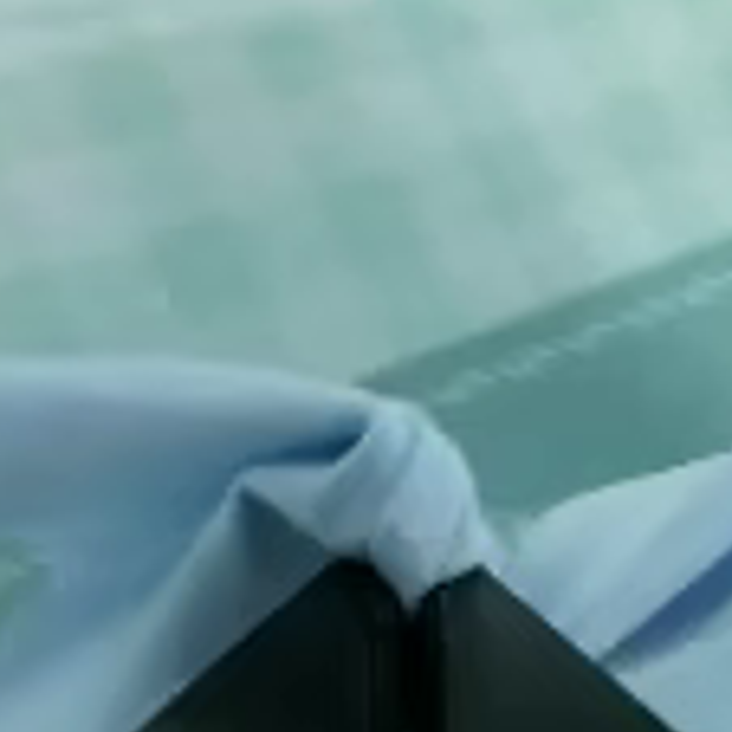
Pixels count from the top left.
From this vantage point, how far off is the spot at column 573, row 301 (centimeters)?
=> The depth is 65.4 centimeters.
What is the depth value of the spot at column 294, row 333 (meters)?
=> 0.595 meters or so.
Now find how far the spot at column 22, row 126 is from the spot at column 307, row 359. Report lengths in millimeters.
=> approx 136 millimeters
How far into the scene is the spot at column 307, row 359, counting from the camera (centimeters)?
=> I'd estimate 59.3 centimeters.
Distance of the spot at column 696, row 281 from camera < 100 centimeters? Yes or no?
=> yes
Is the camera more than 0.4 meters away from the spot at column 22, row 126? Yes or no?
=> yes
